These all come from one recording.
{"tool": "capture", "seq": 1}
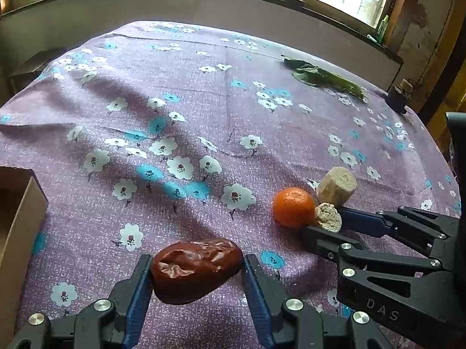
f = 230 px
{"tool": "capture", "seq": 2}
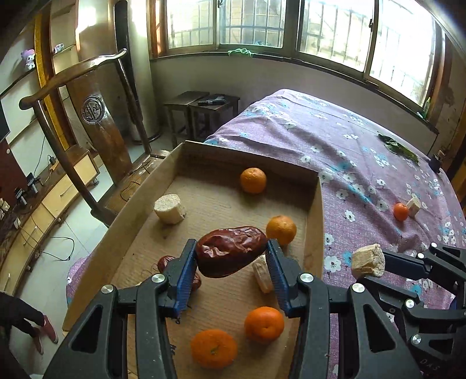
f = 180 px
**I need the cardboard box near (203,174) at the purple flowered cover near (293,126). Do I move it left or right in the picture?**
Right

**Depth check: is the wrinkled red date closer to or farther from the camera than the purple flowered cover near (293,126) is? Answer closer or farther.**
Closer

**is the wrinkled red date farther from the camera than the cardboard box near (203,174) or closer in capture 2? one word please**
Closer

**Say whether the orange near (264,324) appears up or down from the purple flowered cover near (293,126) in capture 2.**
Down

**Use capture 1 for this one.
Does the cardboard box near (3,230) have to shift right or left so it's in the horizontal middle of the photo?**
Right

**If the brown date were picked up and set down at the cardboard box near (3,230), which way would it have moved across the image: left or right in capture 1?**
Left

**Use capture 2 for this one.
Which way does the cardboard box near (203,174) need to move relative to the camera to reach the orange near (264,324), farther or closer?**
Closer

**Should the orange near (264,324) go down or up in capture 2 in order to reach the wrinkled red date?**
Up

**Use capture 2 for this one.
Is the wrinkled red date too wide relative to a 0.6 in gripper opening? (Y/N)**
Y

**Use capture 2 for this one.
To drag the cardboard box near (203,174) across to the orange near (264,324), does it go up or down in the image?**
Down

